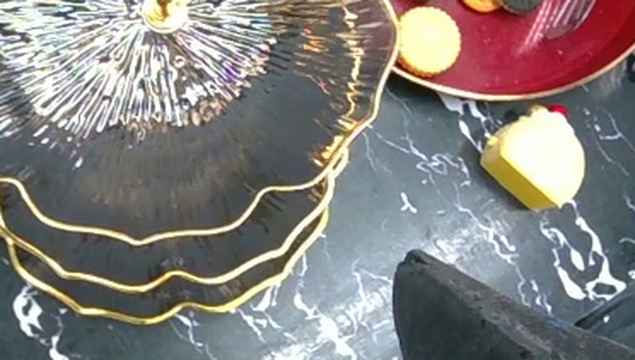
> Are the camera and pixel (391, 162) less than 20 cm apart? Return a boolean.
False
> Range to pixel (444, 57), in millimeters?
Roughly 533 mm.
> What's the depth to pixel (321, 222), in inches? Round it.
Roughly 19 in.
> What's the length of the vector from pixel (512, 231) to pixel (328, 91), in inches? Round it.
Roughly 13 in.
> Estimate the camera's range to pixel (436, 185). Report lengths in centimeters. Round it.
Roughly 54 cm.
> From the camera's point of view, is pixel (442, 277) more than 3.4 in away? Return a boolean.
True
